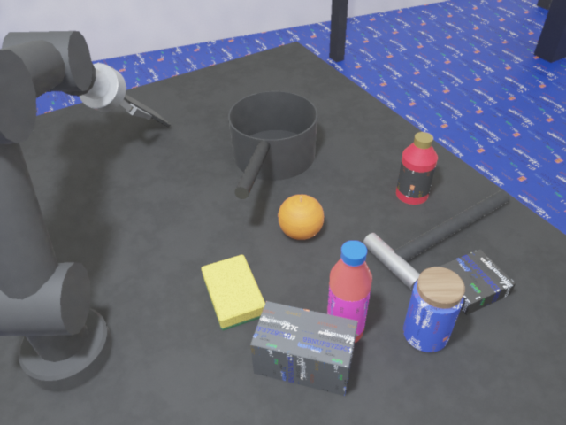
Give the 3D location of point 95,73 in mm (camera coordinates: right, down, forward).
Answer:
(-304, -226, 806)

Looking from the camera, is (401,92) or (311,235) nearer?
(311,235)

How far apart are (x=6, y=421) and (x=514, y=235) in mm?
799

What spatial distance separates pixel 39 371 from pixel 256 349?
282 mm

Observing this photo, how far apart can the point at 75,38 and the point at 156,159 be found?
0.32 meters

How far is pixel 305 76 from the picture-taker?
123.5 cm

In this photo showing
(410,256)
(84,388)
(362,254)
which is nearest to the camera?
(362,254)

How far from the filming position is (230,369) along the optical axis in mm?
671

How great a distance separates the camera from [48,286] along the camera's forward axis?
0.57m

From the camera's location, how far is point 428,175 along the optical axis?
2.800ft

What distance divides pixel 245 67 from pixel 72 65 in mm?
616

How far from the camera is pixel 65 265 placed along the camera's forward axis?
59.5 centimetres

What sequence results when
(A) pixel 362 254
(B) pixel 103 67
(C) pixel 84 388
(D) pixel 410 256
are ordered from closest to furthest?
1. (A) pixel 362 254
2. (C) pixel 84 388
3. (D) pixel 410 256
4. (B) pixel 103 67

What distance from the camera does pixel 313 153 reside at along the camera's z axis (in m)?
0.97

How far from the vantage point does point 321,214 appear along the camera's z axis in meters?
0.81

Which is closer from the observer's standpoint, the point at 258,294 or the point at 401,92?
the point at 258,294

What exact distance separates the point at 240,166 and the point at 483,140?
1.82m

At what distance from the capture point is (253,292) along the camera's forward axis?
0.73 metres

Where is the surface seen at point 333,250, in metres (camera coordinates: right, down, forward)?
(0.084, 0.062, 0.822)

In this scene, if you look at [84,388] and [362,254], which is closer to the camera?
[362,254]

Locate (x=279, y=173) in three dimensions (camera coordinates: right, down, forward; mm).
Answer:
(-8, -74, 940)

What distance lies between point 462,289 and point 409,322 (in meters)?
0.09

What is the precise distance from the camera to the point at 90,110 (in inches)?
45.07
